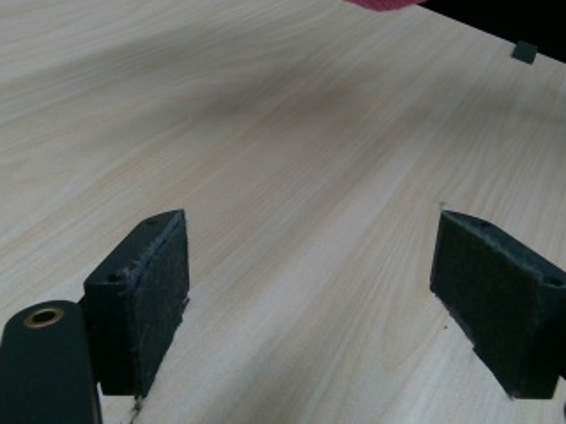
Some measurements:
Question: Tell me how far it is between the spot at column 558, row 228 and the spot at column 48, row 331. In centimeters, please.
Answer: 25.1

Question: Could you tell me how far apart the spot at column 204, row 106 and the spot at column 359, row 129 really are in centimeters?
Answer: 10.1

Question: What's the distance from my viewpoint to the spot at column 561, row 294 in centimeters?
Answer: 6.6

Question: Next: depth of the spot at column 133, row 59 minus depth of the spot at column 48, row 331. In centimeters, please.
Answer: 20.0

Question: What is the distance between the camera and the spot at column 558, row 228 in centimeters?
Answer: 21.9

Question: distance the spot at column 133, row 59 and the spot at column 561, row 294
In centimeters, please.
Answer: 27.5

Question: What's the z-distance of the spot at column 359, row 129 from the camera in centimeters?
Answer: 25.1

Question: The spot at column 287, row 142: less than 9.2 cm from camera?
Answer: nope

